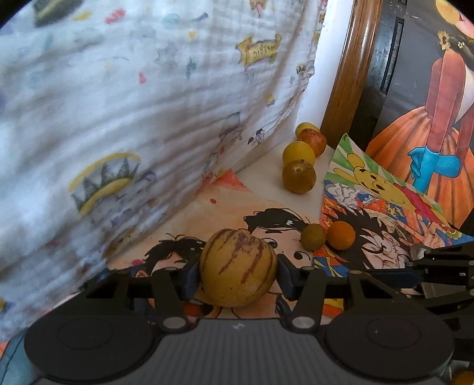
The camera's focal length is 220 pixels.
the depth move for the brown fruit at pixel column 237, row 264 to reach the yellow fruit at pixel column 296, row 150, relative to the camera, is farther
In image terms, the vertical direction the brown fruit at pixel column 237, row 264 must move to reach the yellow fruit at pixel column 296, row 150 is up.
